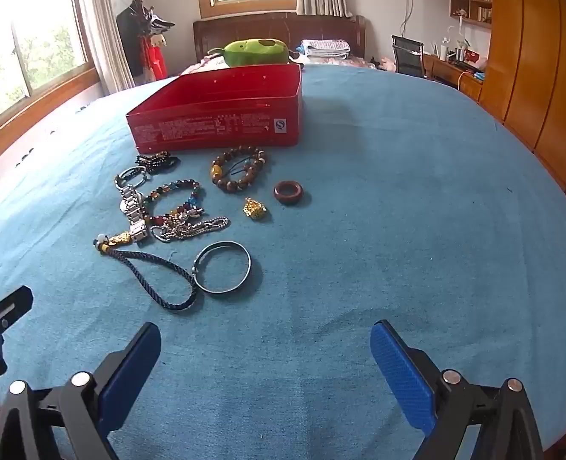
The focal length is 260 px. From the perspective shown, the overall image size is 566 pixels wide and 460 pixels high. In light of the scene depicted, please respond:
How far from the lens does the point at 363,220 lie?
23.7 centimetres

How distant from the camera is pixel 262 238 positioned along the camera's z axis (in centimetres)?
22.4

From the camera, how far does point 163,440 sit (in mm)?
111

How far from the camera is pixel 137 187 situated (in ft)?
0.935

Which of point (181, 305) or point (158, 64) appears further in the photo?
point (158, 64)

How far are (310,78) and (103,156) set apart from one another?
0.495m

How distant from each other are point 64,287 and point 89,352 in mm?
85

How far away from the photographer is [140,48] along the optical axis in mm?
1737

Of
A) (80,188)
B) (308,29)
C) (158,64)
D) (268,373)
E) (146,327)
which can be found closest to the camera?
(146,327)

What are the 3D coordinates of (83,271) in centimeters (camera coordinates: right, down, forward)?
(-19.6, 3.7, 20.0)

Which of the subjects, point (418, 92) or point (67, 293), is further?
point (418, 92)

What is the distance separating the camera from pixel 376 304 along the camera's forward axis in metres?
0.179

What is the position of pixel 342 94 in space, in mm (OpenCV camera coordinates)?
(128, -283, 484)

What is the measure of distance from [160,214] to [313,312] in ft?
0.599

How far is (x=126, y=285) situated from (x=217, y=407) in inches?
5.05

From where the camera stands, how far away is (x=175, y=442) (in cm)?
11.1

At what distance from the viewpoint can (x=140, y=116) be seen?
30.0cm
